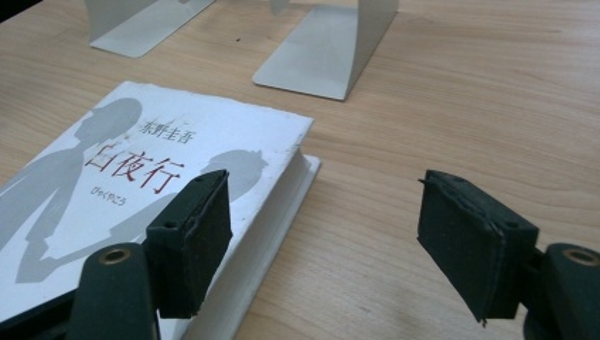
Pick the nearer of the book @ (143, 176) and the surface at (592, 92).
The book @ (143, 176)
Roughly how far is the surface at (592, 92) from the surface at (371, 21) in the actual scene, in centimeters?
14.3 cm
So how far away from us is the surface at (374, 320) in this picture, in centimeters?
13.3 cm
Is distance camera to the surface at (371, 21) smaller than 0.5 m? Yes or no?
Yes
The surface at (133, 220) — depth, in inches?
5.4 in
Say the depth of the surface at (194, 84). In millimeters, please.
264 mm
